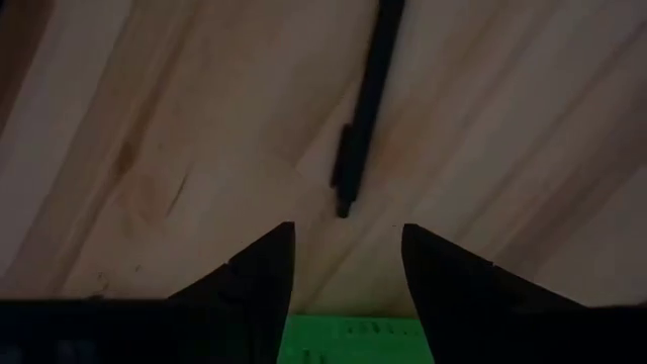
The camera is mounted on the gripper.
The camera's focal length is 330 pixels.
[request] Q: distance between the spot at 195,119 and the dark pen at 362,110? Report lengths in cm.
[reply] Around 7.3 cm
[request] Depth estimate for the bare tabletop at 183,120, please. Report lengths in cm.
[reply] Around 14.3 cm
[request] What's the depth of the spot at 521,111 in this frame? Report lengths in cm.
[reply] Around 14.9 cm
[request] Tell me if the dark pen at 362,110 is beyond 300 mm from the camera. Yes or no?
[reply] No
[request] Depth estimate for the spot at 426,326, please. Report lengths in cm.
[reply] Around 9.1 cm
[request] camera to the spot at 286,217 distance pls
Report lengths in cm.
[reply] Around 15.9 cm
